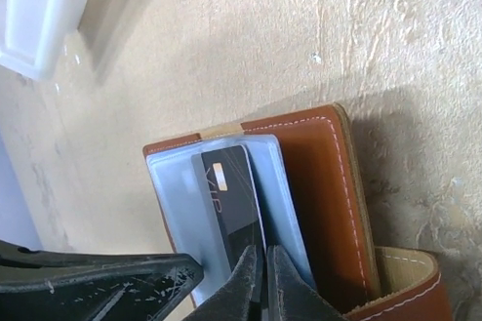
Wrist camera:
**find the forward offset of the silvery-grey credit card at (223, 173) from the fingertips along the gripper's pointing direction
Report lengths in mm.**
roughly 28 mm

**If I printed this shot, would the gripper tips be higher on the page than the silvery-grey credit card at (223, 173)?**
no

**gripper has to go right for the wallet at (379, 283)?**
yes

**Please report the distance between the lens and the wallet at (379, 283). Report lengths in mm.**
roughly 123 mm

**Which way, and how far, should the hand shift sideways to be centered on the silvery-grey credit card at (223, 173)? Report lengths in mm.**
left 16 mm

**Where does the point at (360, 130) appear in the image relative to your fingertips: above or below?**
above

